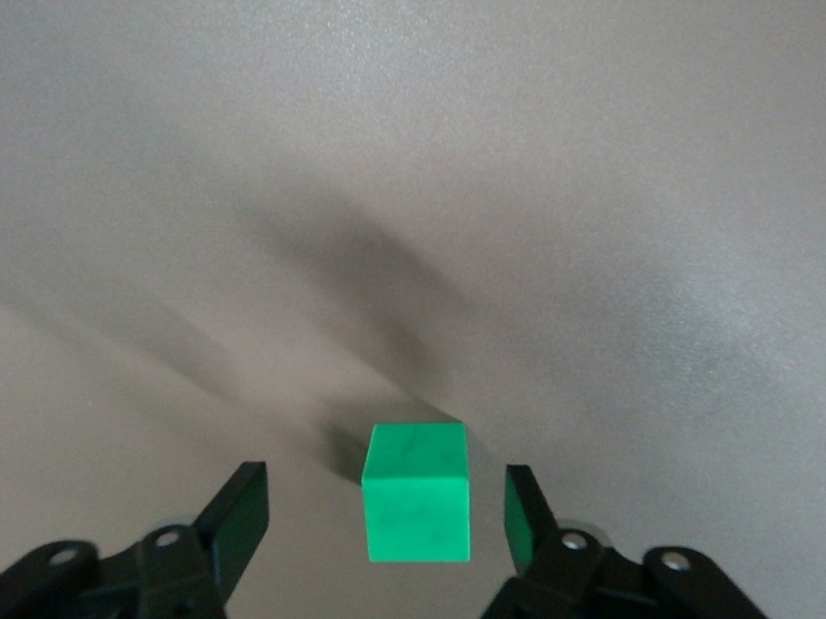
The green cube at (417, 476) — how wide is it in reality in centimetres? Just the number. 3.1
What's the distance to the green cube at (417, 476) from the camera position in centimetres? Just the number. 14.7
